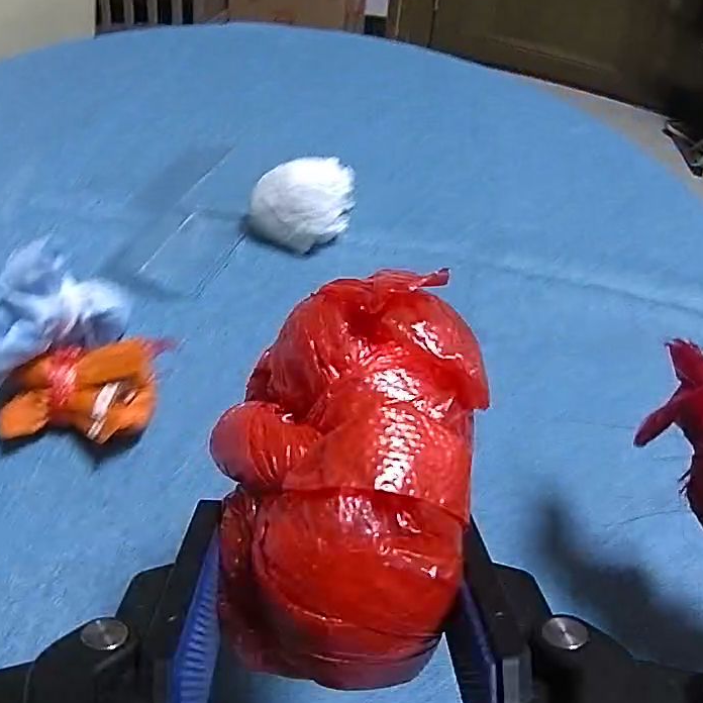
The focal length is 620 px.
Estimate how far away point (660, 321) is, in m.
0.334
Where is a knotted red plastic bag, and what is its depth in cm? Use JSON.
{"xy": [357, 484], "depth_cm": 9.3}
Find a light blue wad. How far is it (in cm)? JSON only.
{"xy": [43, 312], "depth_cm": 23.4}
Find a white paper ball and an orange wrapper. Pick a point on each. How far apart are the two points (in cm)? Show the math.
White paper ball: at (301, 201), depth ~ 33.4 cm
Orange wrapper: at (79, 398), depth ~ 24.4 cm
Gap across the image ~ 13.6 cm
Depth gap = 33.4 - 24.4 = 9.0 cm
Distance = sqrt(gap across the image**2 + depth gap**2) = sqrt(13.6**2 + 9.0**2) = 16.3 cm
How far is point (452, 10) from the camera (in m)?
2.282
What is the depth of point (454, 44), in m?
2.390
